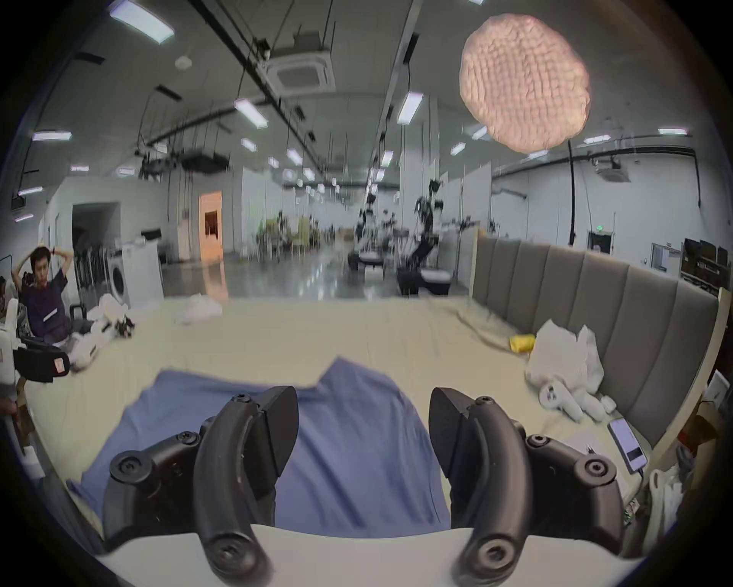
What's the distance between point (x=276, y=188) and point (x=549, y=325)? I need it in centimetres. 769 centimeters
Which one's further back, point (x=486, y=341) or point (x=276, y=154)? point (x=276, y=154)
What's the camera depth reading for point (x=298, y=227)? I need it in centimetres. 669 centimeters
Say the depth of point (x=549, y=325). I need it in centimetres. 50 centimeters
Now determine: point (x=357, y=446) or point (x=276, y=188), which is farther from the camera? point (x=276, y=188)
Roughly how far is point (x=298, y=227) from point (x=486, y=341) in the actual scene? I need it in centimetres. 699 centimeters
Judge whether point (x=304, y=197) lies more than 1600 centimeters away from the camera. nope
What is the direct line distance between point (x=276, y=154) and point (x=304, y=197)? I need it in centimetres. 189 centimeters
